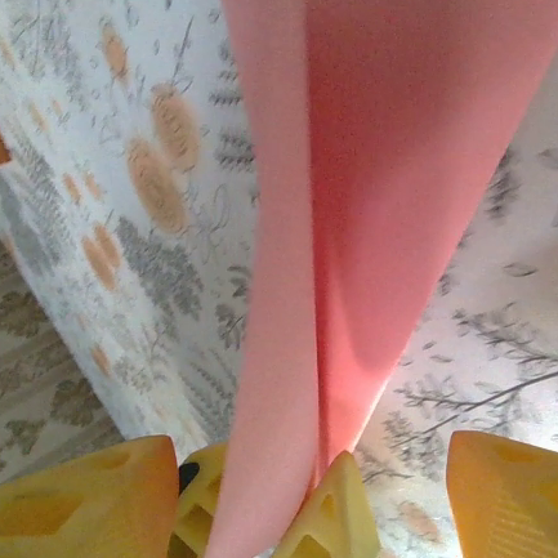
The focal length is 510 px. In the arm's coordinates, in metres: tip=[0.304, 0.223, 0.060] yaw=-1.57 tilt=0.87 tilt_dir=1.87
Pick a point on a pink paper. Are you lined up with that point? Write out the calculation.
Pink paper: pixel (389, 83)
Going straight down, the gripper lands at: (461, 332)
Error right in the picture ≈ -0.023 m
Error up in the picture ≈ 0.055 m
Picture right, in the arm's axes = (cos(yaw), sin(yaw)) = (cos(-1.57), sin(-1.57)) = (0.001, -1.000)
Picture up, in the arm's axes = (-sin(yaw), cos(yaw)) = (1.000, 0.001)
Move = error right × picture right + error up × picture up = -0.023 × (0.001, -1.000) + 0.055 × (1.000, 0.001) = (0.055, 0.023) m
Target = tip + move = (0.304, 0.223) + (0.055, 0.023) = (0.359, 0.246) m
Distance to move = √(0.055² + 0.023²) = 0.060 m
Lined up (within 0.02 m)? 0.060 ≥ 0.02, so no
